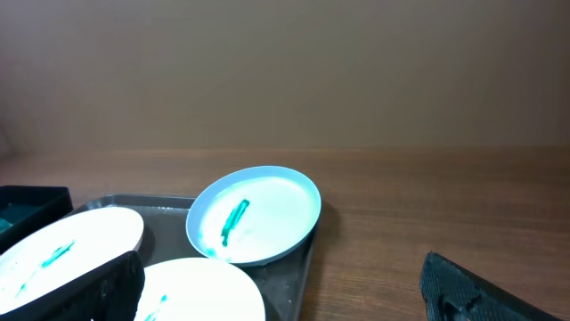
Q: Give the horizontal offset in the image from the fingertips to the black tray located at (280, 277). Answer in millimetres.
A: Left: 4 mm
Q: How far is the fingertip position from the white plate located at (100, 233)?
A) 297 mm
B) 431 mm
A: B) 431 mm
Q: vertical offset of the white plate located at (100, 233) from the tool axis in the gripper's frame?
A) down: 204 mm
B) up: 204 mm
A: A) down: 204 mm
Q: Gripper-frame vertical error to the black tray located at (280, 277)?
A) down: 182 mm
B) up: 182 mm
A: A) down: 182 mm
